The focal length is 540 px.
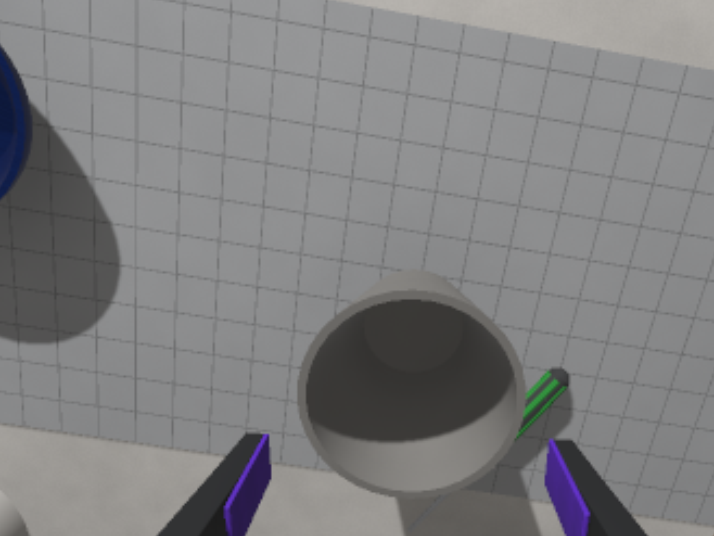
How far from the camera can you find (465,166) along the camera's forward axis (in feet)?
0.792

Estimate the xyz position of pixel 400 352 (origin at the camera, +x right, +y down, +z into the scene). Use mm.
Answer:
(22, 42, 258)

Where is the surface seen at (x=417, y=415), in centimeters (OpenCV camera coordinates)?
(2.7, 6.4, 22.5)

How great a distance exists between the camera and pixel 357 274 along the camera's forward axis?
0.843 ft

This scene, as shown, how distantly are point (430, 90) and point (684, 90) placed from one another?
0.108 meters

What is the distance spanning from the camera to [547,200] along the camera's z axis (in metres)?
0.240

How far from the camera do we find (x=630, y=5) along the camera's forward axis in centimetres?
22.2

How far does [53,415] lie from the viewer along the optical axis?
0.954ft

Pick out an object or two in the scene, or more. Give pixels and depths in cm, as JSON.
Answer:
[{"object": "screwdriver", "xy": [534, 406], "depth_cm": 24.7}, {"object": "cup", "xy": [411, 389], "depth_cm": 24.5}]

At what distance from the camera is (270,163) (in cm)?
25.1

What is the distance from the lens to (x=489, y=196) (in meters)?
0.243

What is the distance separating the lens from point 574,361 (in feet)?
0.831
